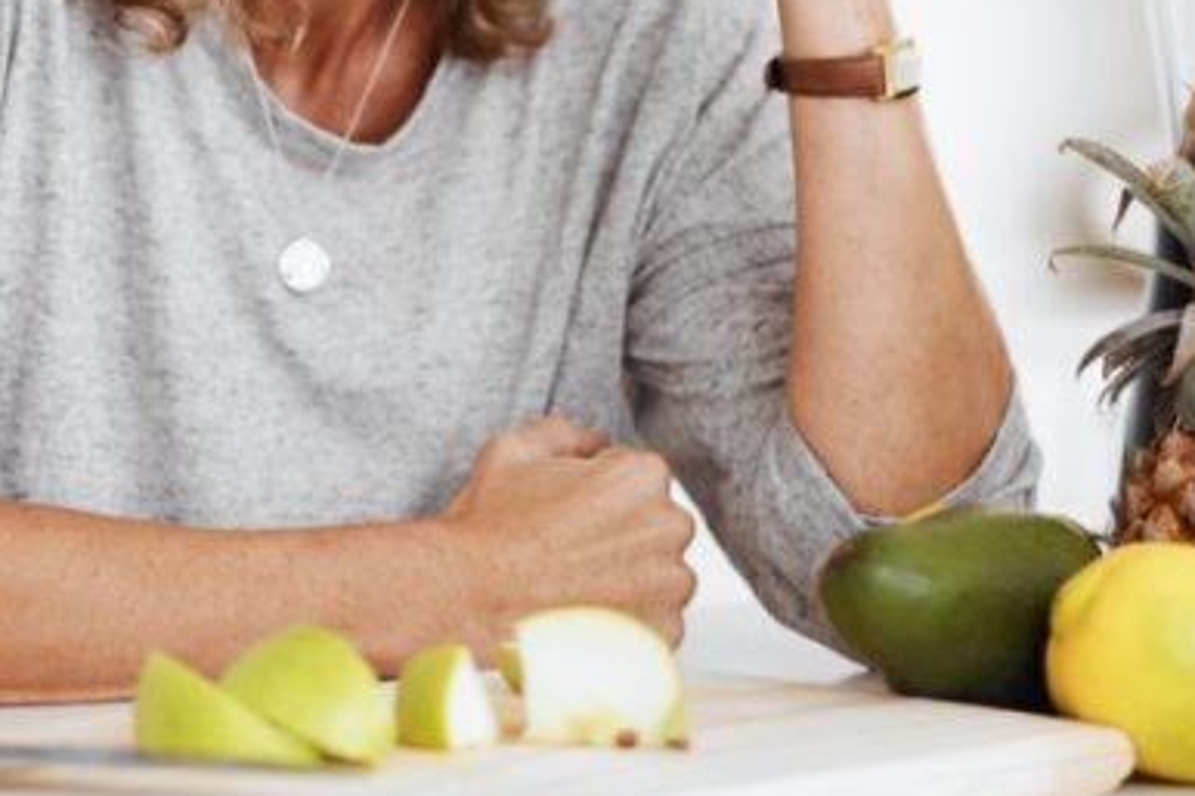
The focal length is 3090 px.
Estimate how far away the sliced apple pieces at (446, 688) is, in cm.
96.9
